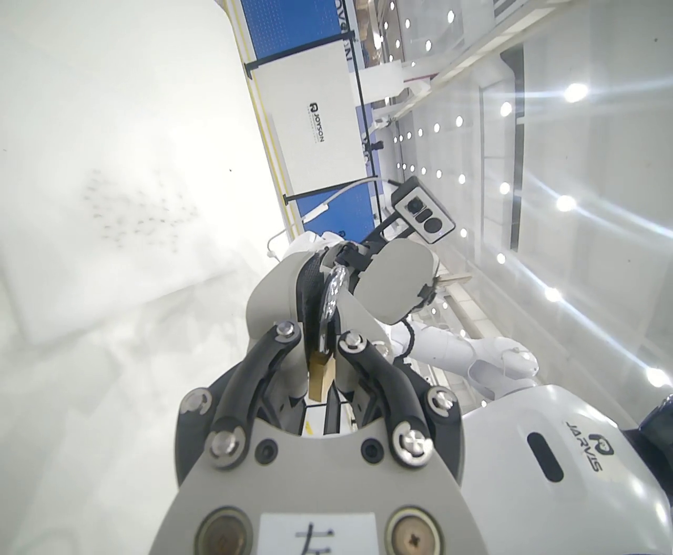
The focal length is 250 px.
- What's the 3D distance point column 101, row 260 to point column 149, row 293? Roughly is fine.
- About 2 inches
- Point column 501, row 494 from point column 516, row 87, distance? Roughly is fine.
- About 280 inches
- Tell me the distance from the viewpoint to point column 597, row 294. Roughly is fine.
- About 168 inches
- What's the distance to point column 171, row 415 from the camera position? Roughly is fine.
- About 10 inches
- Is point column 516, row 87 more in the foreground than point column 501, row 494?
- No
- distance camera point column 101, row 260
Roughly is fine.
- About 8 inches
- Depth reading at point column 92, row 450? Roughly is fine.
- About 6 inches
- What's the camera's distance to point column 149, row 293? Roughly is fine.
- About 9 inches
